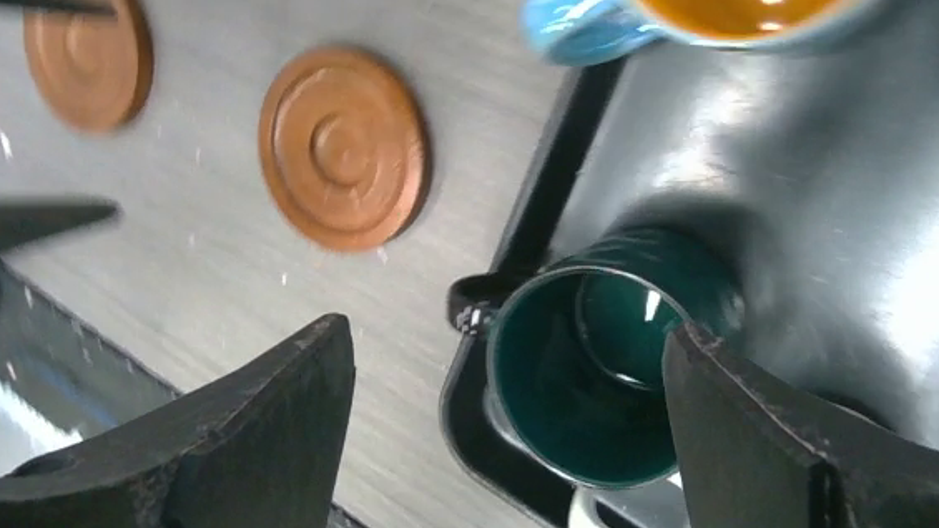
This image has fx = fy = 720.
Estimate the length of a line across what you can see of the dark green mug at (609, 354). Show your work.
Actual size ~ 9.4 cm
Edges: (578, 253), (648, 480)
Size in pixels = sqrt((648 - 578)**2 + (480 - 253)**2) = 238 px
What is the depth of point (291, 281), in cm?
43.4
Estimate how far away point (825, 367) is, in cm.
31.2
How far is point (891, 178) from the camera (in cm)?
28.5
